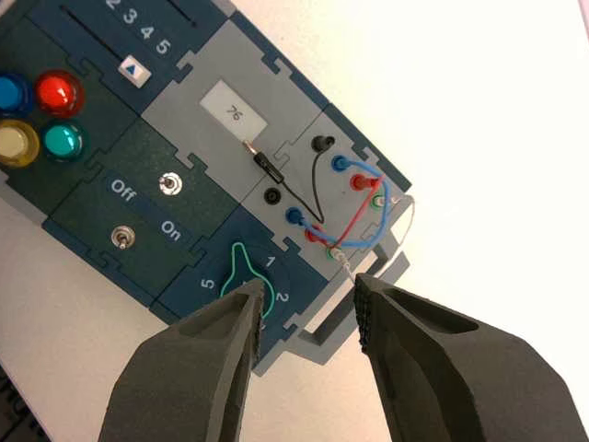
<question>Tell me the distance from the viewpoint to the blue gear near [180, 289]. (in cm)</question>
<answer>I can't tell, because I don't see any blue gear.</answer>
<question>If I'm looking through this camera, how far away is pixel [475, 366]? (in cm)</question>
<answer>6.3 centimetres from the camera.</answer>
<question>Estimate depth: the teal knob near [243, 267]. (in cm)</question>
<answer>Close to 29.4 centimetres.</answer>
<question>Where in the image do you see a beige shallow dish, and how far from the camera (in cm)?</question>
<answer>I don't see the beige shallow dish anywhere in the frame.</answer>
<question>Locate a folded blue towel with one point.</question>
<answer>This image doesn't seem to have a folded blue towel in it.</answer>
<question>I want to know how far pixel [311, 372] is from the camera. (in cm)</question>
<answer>Around 42.9 centimetres.</answer>
